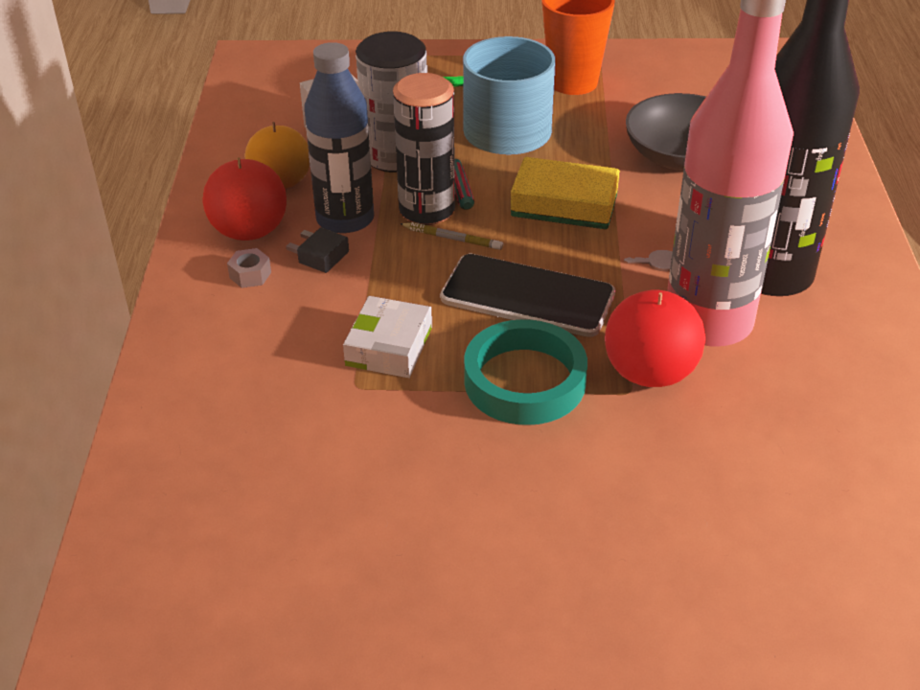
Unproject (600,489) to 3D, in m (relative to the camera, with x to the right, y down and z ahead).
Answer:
(0.103, 0.106, 0.899)

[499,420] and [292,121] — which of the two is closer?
[499,420]

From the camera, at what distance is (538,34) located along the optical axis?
291.5 cm

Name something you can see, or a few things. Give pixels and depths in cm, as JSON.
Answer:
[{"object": "phone", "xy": [528, 293], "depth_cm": 105.3}, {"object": "cup", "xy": [577, 41], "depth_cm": 126.1}]

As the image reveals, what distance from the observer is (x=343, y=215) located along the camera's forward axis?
3.672ft

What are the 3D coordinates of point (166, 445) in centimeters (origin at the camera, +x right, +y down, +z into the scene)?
(-22.4, 7.6, 93.5)

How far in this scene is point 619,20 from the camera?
9.729ft

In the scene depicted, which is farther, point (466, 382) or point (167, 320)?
point (167, 320)

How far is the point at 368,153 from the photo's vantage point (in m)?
1.10

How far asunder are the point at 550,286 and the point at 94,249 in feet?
2.39

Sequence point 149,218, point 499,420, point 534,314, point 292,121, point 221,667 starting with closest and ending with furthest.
point 221,667 → point 499,420 → point 534,314 → point 292,121 → point 149,218

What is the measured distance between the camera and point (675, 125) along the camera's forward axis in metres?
1.25

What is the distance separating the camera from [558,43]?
1.27 meters

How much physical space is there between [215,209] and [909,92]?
2.07 m

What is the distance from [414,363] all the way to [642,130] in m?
0.40

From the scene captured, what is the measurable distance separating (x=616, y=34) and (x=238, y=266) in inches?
80.33

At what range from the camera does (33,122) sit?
4.358ft

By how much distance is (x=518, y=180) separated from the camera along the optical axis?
3.745 feet
